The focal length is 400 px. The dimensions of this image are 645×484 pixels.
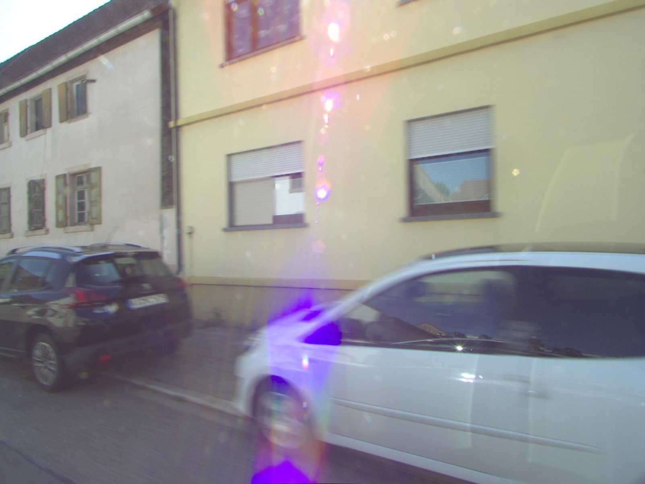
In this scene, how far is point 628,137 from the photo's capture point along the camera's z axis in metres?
4.58

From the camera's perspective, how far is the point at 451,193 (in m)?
5.74

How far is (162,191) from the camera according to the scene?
867 centimetres

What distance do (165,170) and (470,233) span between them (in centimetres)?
657

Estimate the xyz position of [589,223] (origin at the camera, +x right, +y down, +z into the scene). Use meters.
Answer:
(3.13, -0.21, 4.75)

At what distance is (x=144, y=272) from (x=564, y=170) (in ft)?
18.2

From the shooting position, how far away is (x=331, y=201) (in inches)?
255

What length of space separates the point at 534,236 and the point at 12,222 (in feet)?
47.1

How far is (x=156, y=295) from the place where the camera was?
4.72m

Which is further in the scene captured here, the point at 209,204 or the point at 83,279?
the point at 209,204

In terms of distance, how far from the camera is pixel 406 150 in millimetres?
5844

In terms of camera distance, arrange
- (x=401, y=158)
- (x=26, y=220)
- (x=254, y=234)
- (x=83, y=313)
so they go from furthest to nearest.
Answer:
(x=26, y=220), (x=254, y=234), (x=401, y=158), (x=83, y=313)

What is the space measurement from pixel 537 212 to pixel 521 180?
43 cm

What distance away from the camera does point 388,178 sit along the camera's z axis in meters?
5.98

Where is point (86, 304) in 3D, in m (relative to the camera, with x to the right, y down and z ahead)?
(-2.47, 0.63, 4.06)

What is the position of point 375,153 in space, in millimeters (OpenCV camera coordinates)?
(807, -1293, 6068)

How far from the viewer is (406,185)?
583 centimetres

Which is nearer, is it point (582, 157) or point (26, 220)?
point (582, 157)

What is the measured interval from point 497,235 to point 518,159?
3.15 feet

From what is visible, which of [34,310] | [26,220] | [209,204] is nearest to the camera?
[34,310]

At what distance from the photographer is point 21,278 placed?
191 inches

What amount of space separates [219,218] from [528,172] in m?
5.31

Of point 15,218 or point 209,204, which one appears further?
point 15,218
